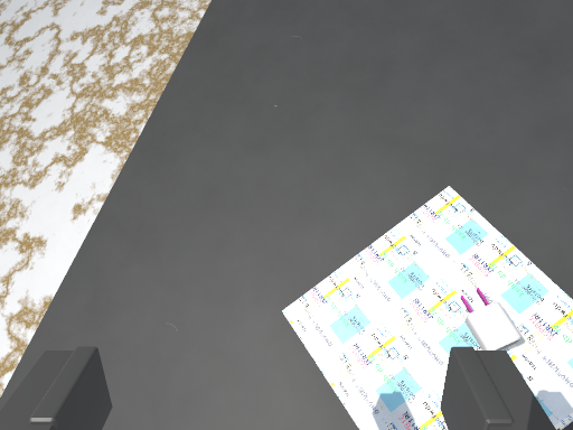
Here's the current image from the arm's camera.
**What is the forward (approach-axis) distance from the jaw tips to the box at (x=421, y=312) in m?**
About 0.19 metres.

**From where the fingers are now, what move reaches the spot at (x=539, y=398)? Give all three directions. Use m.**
Right: 0.17 metres, down: 0.15 metres, forward: 0.14 metres.

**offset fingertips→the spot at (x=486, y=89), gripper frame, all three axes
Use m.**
Right: 0.20 metres, up: 0.02 metres, forward: 0.37 metres.

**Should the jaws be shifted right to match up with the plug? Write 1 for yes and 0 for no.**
1

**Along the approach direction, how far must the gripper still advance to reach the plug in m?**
About 0.16 metres.

